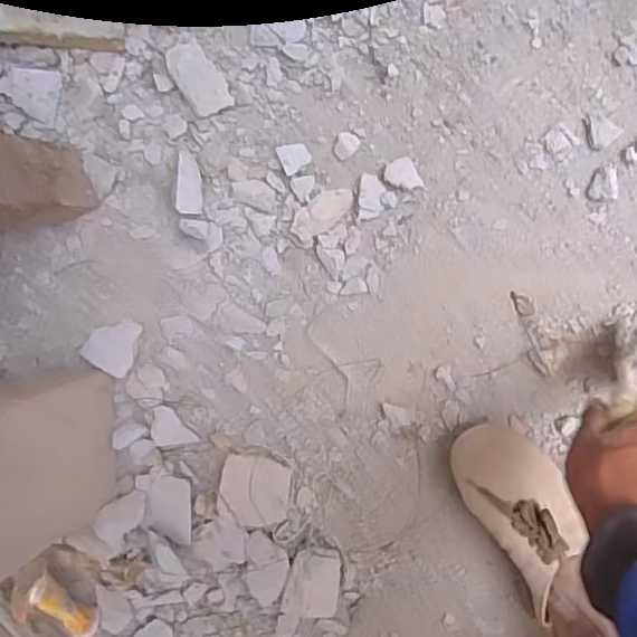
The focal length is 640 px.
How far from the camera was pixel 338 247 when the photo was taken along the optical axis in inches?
26.49

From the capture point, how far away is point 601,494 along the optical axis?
0.409 metres

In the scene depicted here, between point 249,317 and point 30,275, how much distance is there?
10.18 inches

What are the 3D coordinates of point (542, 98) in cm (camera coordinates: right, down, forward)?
(22.6, -22.2, 64.2)

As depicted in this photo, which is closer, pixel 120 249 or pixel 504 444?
pixel 504 444

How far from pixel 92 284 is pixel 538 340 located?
0.492 m

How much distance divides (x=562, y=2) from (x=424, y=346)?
371mm

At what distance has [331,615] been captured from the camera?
72.2 centimetres

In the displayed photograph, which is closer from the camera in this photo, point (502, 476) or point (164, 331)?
point (502, 476)

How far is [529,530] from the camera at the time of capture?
612 millimetres

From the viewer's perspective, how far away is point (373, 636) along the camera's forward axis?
744mm

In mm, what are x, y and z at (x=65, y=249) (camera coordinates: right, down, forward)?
(-285, -77, 716)

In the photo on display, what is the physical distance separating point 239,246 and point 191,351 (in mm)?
129

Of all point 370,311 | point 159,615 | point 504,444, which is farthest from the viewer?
point 159,615

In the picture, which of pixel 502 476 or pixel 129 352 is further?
pixel 129 352

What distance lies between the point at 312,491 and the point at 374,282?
24.7cm

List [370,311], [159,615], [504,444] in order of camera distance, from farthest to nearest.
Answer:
[159,615] > [370,311] > [504,444]

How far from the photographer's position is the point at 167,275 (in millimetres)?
699

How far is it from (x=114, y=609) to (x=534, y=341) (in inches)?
22.63

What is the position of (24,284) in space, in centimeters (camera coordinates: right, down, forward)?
(-33.6, -3.9, 72.5)

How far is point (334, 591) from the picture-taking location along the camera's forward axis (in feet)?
2.358

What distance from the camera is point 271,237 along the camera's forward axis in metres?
0.680

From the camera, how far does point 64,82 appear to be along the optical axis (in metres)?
0.685
